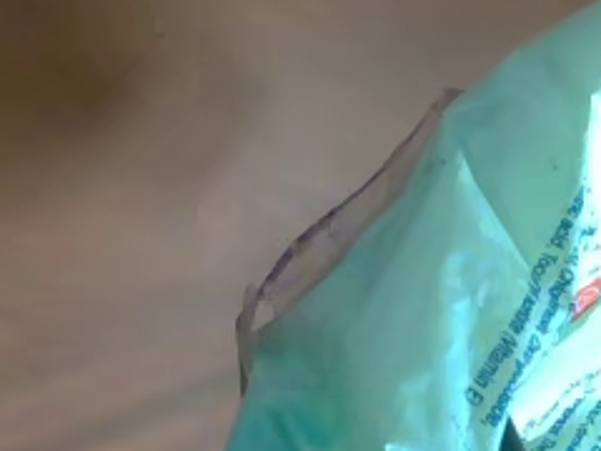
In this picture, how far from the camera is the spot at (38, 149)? 16.9 cm or so.
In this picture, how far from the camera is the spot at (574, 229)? 8.6 cm or so.
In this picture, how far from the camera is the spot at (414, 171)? 9.0 cm or so.
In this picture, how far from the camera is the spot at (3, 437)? 17.7 cm or so.
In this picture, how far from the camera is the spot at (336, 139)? 19.9 cm or so.
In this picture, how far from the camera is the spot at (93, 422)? 18.5 cm or so.
